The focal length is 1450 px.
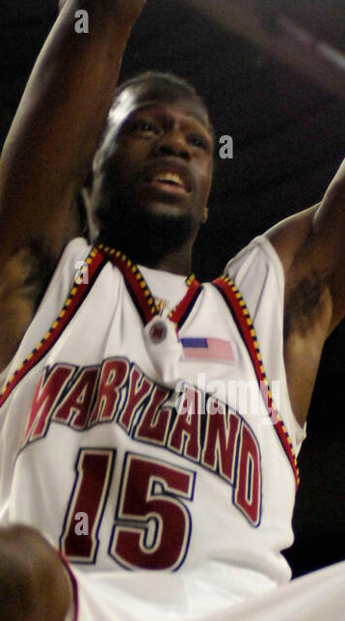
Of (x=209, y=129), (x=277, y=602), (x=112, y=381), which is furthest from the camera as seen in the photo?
(x=209, y=129)

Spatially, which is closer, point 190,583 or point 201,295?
point 190,583

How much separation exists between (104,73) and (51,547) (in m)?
0.89

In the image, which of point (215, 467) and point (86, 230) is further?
point (86, 230)

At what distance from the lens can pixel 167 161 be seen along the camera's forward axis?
7.61 feet

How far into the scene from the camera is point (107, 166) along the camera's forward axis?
2.36 m

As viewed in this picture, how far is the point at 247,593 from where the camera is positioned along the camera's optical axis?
1.85 m

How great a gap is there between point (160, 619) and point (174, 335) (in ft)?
1.73

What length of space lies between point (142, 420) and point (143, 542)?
19 centimetres

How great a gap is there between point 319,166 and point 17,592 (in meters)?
5.19

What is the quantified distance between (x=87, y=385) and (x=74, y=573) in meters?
0.47

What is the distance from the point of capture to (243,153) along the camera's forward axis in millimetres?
6395

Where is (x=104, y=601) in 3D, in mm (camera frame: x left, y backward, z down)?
(77, -1620, 326)

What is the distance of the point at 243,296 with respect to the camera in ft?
7.46

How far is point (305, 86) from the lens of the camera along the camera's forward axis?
5.95 meters

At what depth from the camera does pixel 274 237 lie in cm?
239

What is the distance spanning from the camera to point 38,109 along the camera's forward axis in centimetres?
216

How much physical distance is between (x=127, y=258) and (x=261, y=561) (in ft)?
1.93

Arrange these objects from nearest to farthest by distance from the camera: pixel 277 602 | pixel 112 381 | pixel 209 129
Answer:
pixel 277 602 → pixel 112 381 → pixel 209 129

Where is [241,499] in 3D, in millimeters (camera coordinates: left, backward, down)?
(-94, -1962, 257)

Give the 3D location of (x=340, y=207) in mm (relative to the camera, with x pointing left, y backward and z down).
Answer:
(-276, -2394, -168)

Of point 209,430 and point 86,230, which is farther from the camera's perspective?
point 86,230

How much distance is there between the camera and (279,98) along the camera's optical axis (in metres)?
6.03
